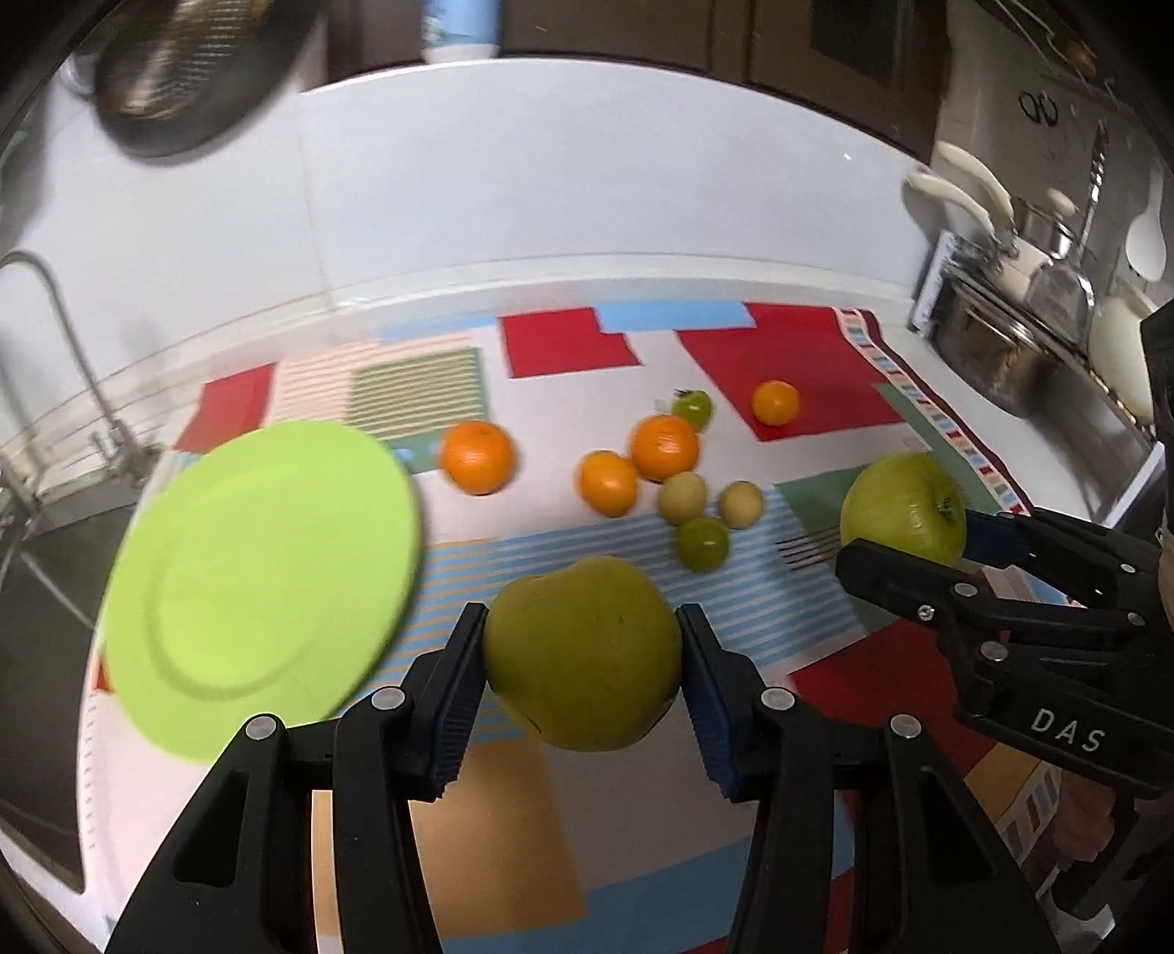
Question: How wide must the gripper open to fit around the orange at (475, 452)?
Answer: 4.0 centimetres

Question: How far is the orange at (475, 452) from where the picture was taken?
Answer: 22.6 centimetres

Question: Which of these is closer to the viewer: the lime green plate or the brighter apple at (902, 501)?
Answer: the brighter apple

